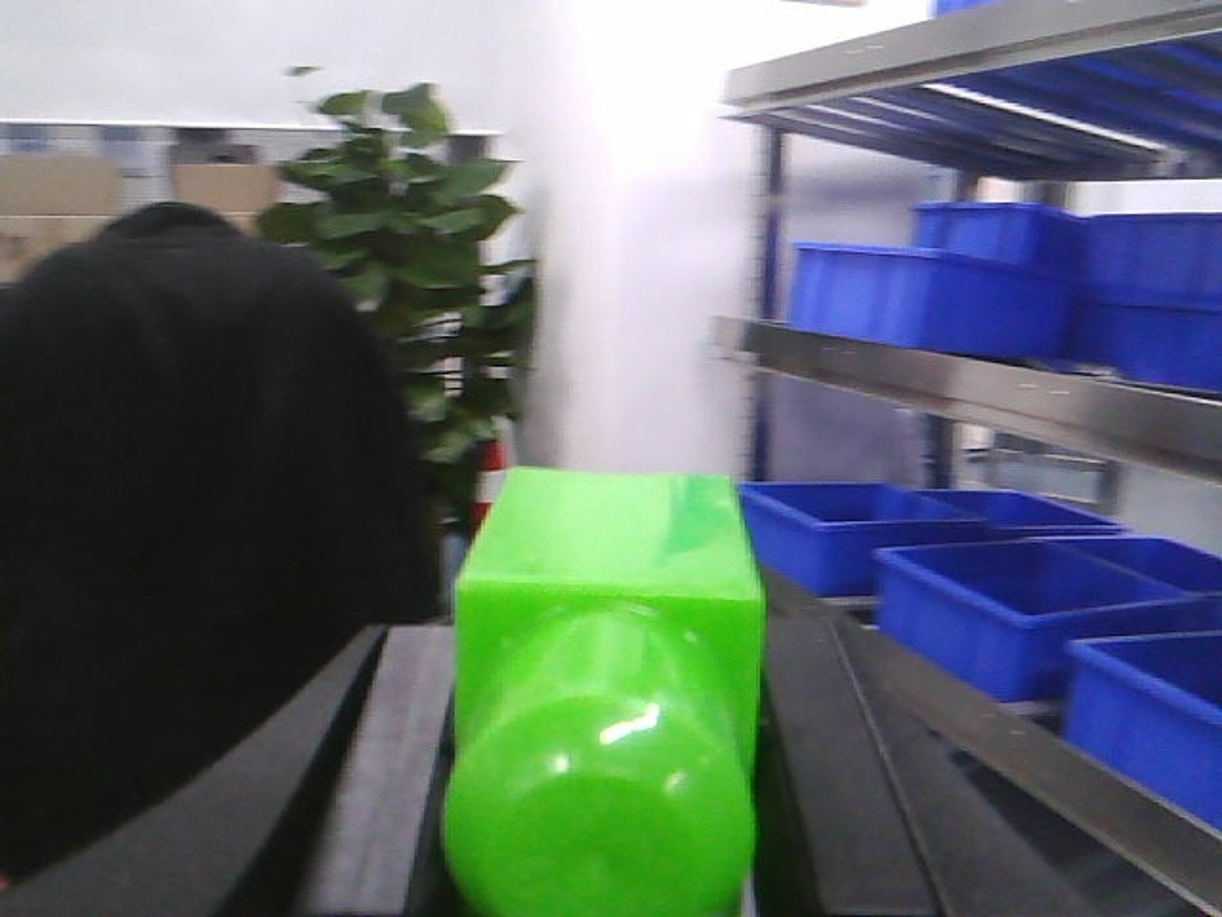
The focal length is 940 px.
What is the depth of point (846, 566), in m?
1.88
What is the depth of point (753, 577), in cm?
9.0
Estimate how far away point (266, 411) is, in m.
1.08
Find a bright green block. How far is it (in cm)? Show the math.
Pixel: (602, 562)
Edge pixels: (455, 689), (759, 703)
Size in pixels = sqrt((759 - 455)^2 + (703 - 689)^2) = 304 px
Real size: about 2.8 cm
Distance = focal length * real size / size in pixels = 940 * 2.8 / 304 = 8.7 cm
